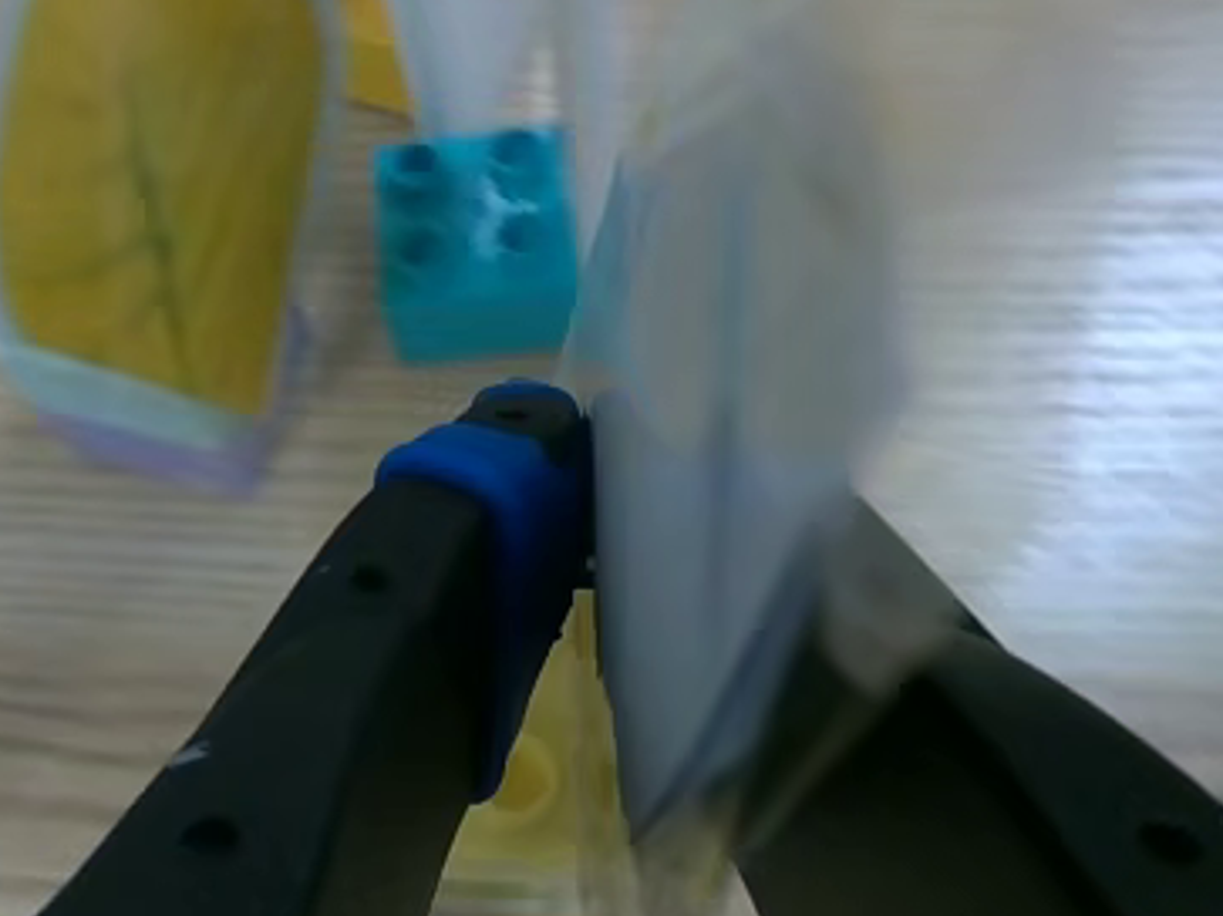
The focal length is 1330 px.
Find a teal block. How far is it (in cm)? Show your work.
Position in the image: (476, 237)
Endpoints: (464, 136), (484, 357)
Size in the image = sqrt((484 - 464)**2 + (357 - 136)**2) = 222 px
Physical size ~ 3.6 cm
Depth = focal length * physical size / size in the image = 1330 * 3.6 / 222 = 21.6 cm
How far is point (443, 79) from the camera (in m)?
0.218
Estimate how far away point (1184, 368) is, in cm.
21.0
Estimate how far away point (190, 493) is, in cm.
21.8
